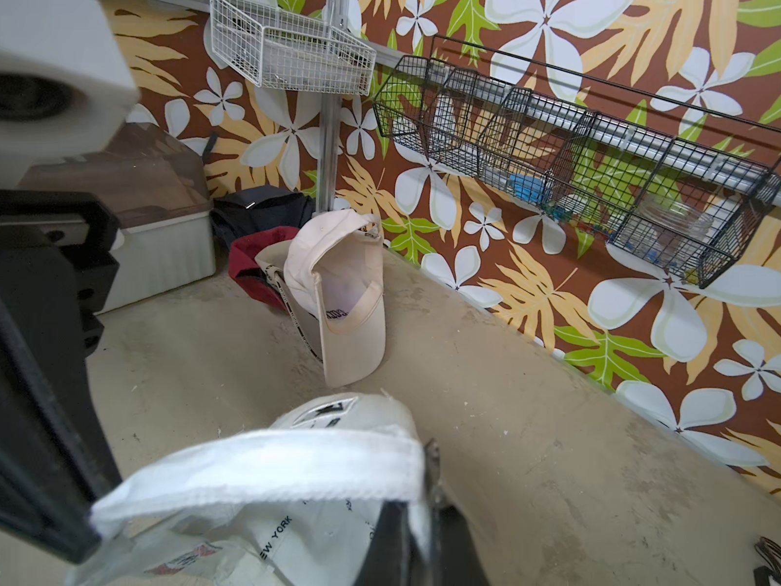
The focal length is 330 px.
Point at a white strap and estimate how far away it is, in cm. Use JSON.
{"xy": [269, 465], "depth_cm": 7.6}
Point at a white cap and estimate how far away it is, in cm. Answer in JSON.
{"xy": [357, 326], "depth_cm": 53.1}
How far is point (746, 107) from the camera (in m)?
0.427
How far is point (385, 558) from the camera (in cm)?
6.1
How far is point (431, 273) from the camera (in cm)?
85.1
